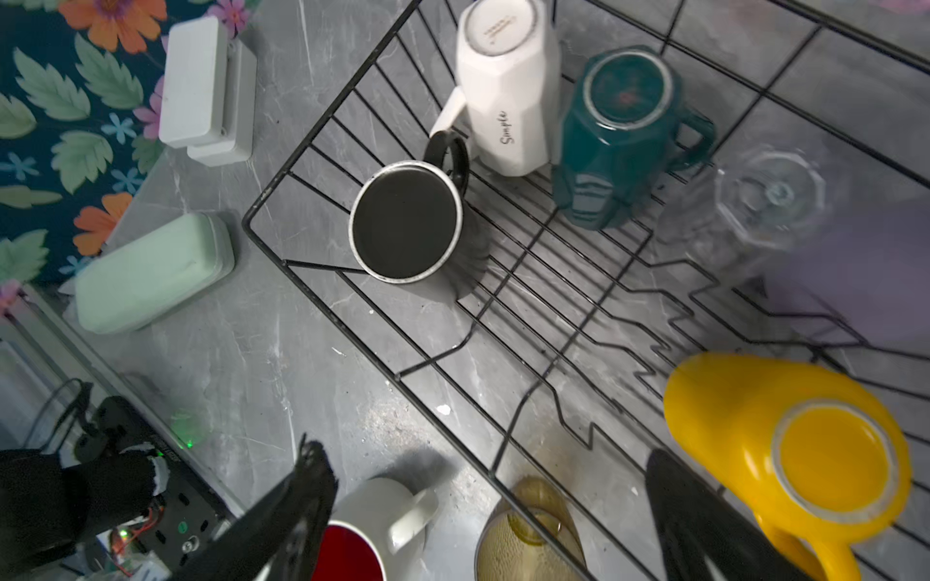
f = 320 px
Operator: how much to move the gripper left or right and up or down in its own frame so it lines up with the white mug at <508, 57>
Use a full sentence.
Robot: To line the gripper up with the white mug at <508, 57> in its own frame, it should move 16 millimetres to the right and 113 millimetres up.
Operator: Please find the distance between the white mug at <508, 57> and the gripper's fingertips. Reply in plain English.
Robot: Distance from the fingertips to the white mug at <508, 57>: 210 millimetres.
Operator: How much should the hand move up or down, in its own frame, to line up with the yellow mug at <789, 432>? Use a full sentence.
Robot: The up/down offset of the yellow mug at <789, 432> from the tool axis, in the gripper's frame, is 44 millimetres down.
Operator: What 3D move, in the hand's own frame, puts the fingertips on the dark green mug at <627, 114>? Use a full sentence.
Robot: The three-part move needed to put the fingertips on the dark green mug at <627, 114> is 80 millimetres to the right, 84 millimetres up and 137 millimetres forward.
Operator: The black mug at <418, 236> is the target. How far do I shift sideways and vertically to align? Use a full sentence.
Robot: Relative to where the gripper currently aims, the black mug at <418, 236> lies 41 millimetres to the left and 17 millimetres up.
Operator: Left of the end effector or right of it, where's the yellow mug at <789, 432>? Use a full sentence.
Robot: Compared with the jaws, the yellow mug at <789, 432> is off to the right.
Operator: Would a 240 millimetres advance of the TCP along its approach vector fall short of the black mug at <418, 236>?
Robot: No
